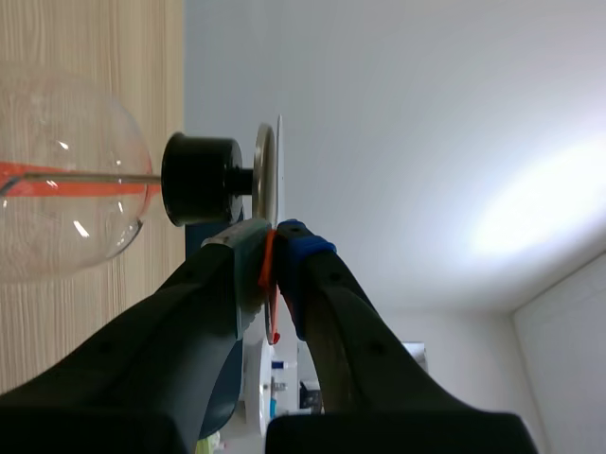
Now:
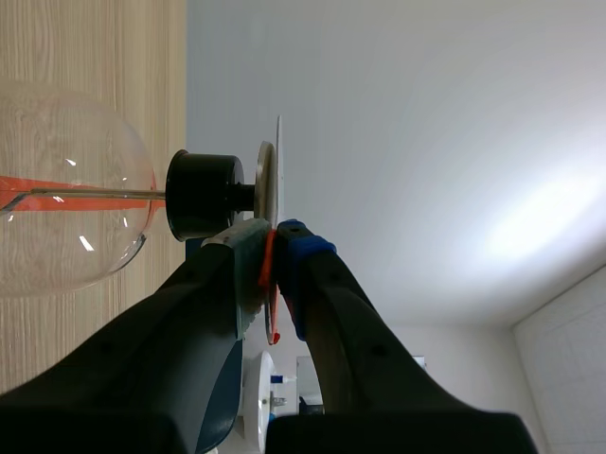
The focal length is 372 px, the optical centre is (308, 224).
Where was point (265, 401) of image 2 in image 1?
[266, 386]
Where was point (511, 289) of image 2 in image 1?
[511, 276]
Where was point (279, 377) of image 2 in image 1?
[280, 363]
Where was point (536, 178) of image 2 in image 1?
[537, 165]
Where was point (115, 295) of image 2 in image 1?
[114, 281]
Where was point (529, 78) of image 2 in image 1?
[533, 62]
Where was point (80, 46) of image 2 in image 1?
[73, 26]
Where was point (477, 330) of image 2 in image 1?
[476, 317]
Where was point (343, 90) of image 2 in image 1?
[343, 75]
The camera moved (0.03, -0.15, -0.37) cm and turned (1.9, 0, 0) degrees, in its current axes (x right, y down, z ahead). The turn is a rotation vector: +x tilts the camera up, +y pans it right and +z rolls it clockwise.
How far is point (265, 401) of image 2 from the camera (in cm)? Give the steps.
Same point in image 1: (266, 386)
Lens distortion: small
With the camera's turn undone = (266, 386) rotated by (-1.9, 0, 0) degrees = (265, 401)
Parallax in x = 265 - 265 = 0 px, too small to triangulate
Depth by eye ≈ 243.2 cm
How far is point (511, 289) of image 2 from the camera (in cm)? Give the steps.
Same point in image 1: (511, 276)
Lens distortion: small
With the camera's turn undone = (511, 276) rotated by (-1.9, 0, 0) degrees = (512, 289)
Parallax in x = 512 - 511 = 1 px, too small to triangulate
Depth by eye ≈ 222.6 cm
